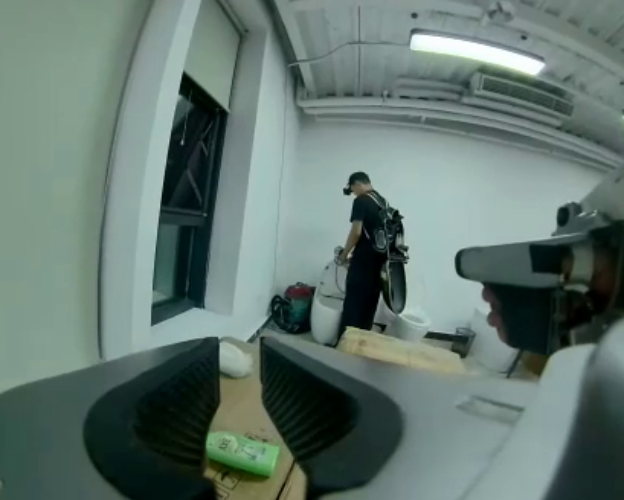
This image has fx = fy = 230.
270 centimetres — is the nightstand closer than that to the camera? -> not found
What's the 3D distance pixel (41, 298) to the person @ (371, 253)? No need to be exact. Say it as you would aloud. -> two hundred ten centimetres
